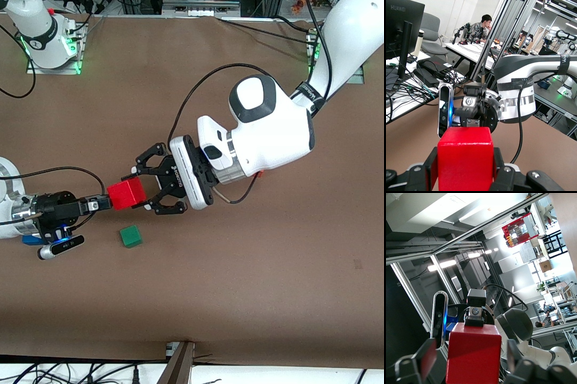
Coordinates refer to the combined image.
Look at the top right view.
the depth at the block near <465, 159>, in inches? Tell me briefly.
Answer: About 5.2 inches from the camera.
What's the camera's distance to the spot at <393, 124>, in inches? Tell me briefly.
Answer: The depth is 25.1 inches.
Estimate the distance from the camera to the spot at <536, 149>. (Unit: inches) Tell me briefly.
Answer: The camera is 37.1 inches from the spot at <536, 149>.
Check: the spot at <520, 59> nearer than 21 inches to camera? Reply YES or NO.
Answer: YES.
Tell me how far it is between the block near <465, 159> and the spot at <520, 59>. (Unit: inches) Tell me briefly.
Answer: I'd say 11.8 inches.
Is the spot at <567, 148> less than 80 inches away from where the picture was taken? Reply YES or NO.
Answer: YES.
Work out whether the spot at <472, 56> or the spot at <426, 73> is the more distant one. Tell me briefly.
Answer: It would be the spot at <472, 56>.
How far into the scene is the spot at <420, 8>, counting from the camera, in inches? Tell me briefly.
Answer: 36.7 inches.
